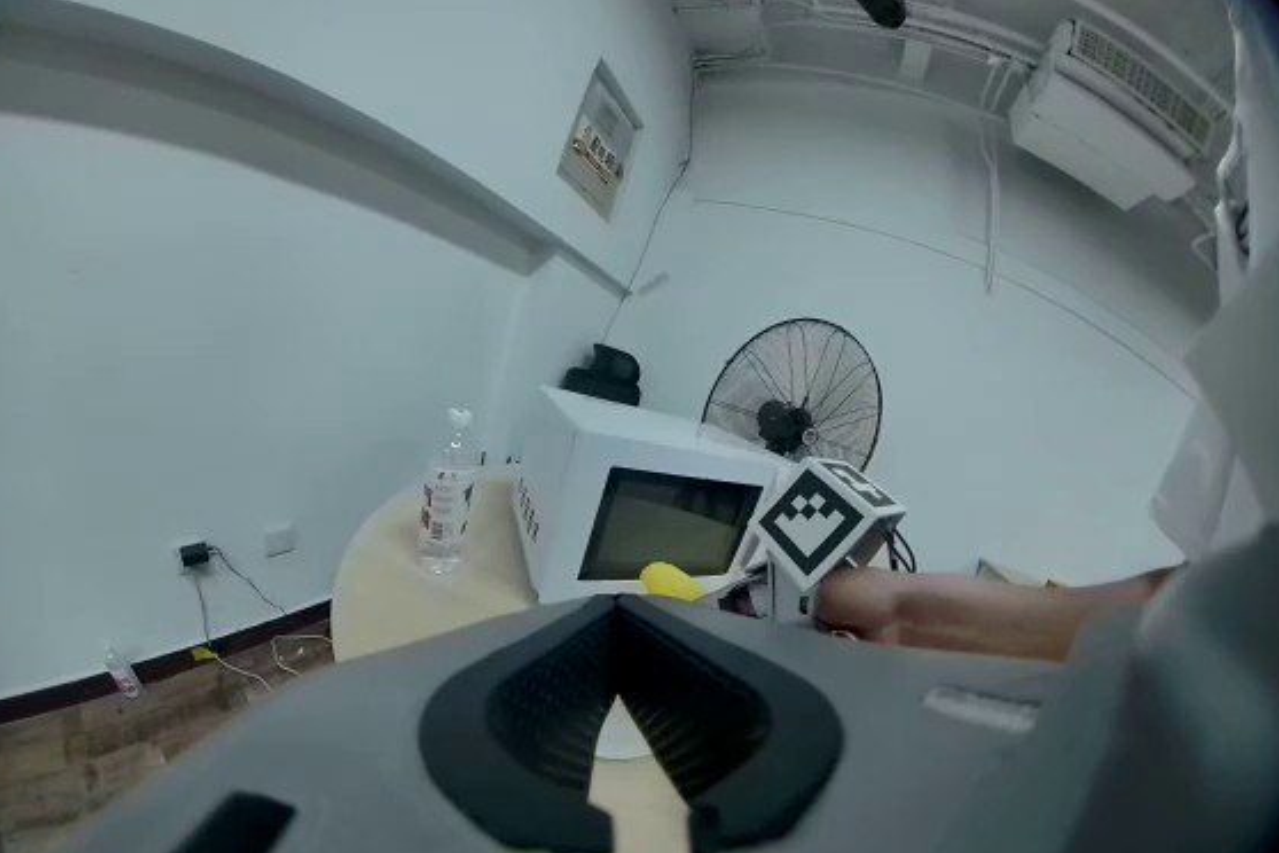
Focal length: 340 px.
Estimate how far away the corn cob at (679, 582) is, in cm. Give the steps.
True size ≈ 6.2 cm
Edge pixels: (640, 575), (703, 587)
Size in pixels = √((703 − 640)² + (587 − 575)²) = 64 px
Distance = focal length × true size ÷ size in pixels = 340 × 6.2 ÷ 64 = 32.9 cm
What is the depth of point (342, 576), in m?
0.36
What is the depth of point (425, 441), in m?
1.16
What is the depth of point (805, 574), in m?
0.19
